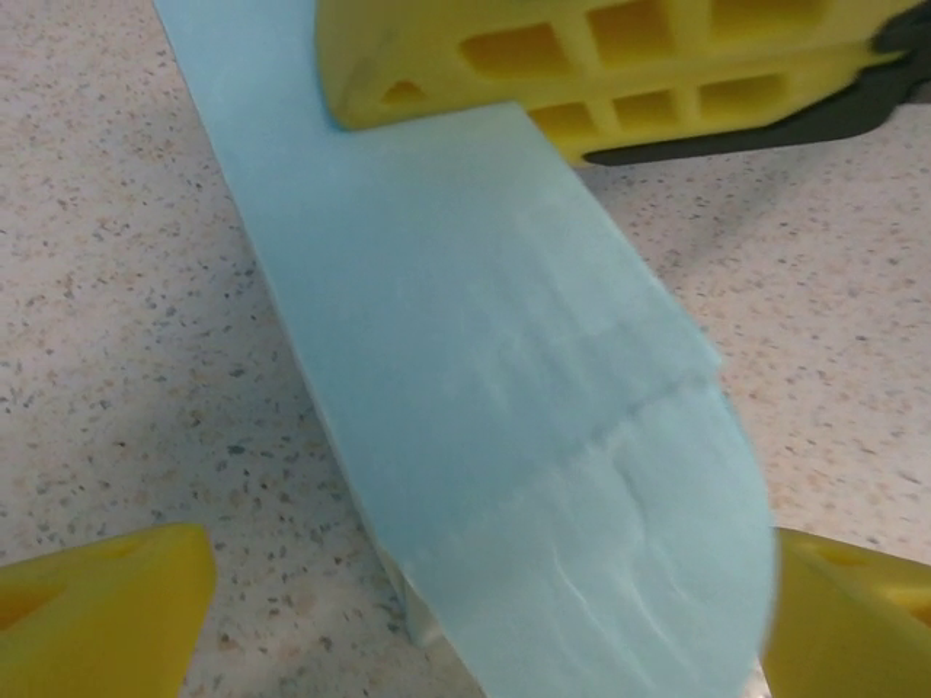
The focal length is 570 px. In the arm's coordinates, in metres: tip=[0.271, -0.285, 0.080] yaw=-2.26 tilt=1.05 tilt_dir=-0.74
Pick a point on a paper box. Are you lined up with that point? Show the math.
Paper box: pixel (480, 364)
Going straight down, the gripper lands at: (473, 556)
Offset right in the image ≈ -0.003 m
Offset up in the image ≈ 0.011 m
Image right, in the arm's axes = (cos(yaw), sin(yaw)) = (cos(-2.26), sin(-2.26)) = (-0.636, -0.772)
Image up, in the arm's axes = (-sin(yaw), cos(yaw)) = (0.772, -0.636)
Move = offset right × image right + offset up × image up = -0.003 × (-0.636, -0.772) + 0.011 × (0.772, -0.636) = (0.010, -0.005) m
Target = tip + move = (0.271, -0.285) + (0.010, -0.005) = (0.281, -0.290) m
Distance to move = √(0.010² + (-0.005)²) = 0.011 m
Lined up (within 0.02 m)? 0.011 < 0.02, so yes
